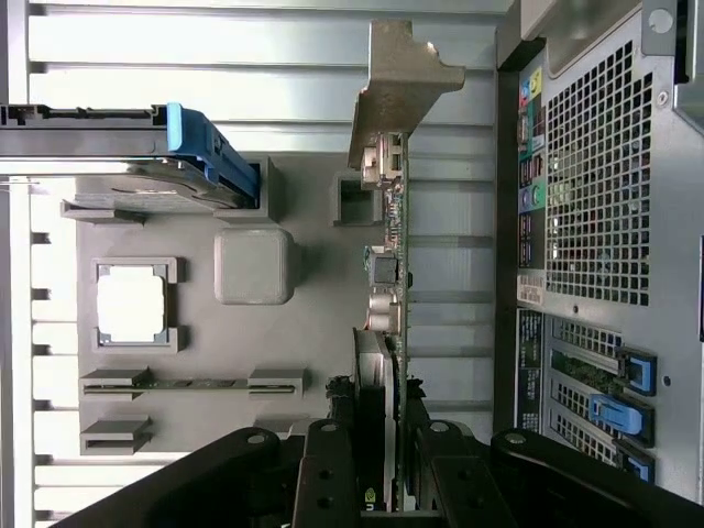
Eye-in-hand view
As far as I can tell, the point at column 673, row 235 is 16 cm from the camera.
In the real scene, the point at column 161, row 276 and the point at column 48, row 413 are separated by 14 cm, point to point.
The actual distance between the point at column 41, row 151 and the point at column 673, row 235 is close to 23 cm.
Seen from the camera, the point at column 681, row 142 lies at a depth of 15 cm.
